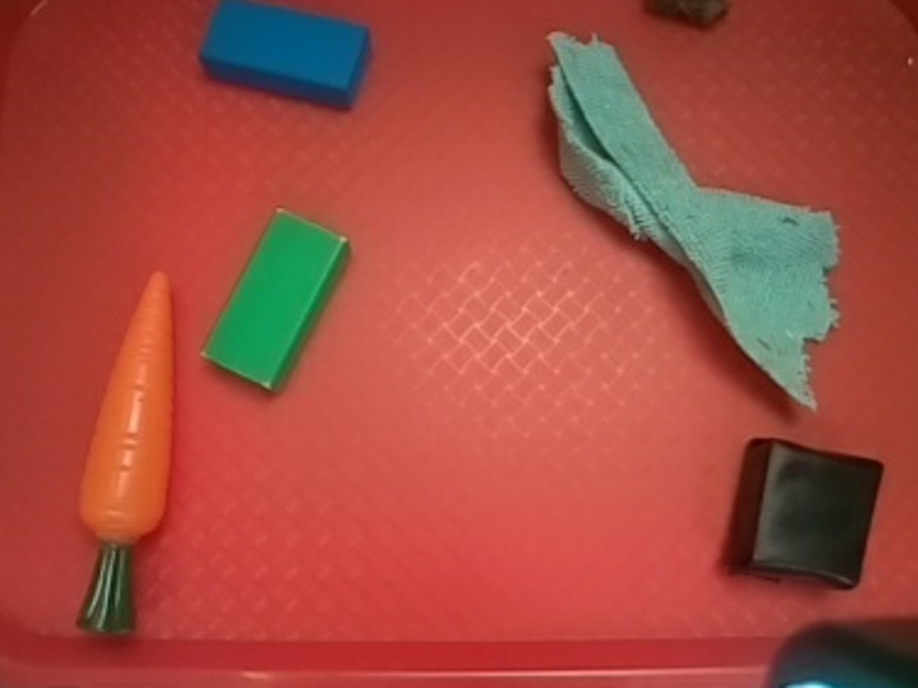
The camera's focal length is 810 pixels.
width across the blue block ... 1.4 in
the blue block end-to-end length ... 2.6 in
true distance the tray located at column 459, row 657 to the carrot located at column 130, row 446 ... 5.6 in
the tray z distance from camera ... 11.7 in
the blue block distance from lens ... 12.5 in
